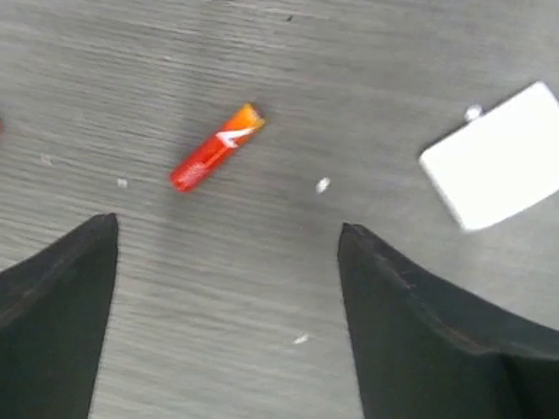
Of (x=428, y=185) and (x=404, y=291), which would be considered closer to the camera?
(x=404, y=291)

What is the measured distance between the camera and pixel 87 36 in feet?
0.697

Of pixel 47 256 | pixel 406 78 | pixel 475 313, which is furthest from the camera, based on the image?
pixel 406 78

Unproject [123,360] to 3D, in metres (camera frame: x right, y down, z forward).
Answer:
(-0.066, 0.063, 0.234)

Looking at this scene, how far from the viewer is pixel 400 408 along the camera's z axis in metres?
0.100

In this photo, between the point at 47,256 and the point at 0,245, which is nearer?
the point at 47,256

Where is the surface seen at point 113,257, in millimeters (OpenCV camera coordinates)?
(-44, 13, 145)

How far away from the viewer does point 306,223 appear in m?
0.216

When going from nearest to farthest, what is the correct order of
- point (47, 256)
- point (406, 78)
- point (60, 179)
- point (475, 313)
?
point (475, 313)
point (47, 256)
point (406, 78)
point (60, 179)

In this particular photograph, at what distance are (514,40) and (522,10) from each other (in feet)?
0.035

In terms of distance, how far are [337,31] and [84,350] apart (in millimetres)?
142

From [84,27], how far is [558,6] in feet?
0.575

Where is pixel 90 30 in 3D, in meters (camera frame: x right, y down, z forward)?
(-0.075, -0.071, 0.212)

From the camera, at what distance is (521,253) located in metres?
0.210

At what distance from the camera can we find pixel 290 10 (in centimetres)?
20.3

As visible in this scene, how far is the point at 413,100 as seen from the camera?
0.205 metres

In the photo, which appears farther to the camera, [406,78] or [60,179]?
[60,179]

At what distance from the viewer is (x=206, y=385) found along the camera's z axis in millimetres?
232

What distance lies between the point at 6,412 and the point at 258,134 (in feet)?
0.488

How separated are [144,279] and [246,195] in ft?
0.182

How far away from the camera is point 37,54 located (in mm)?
216

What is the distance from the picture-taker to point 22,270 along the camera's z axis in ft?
0.333

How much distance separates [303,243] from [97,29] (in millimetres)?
117
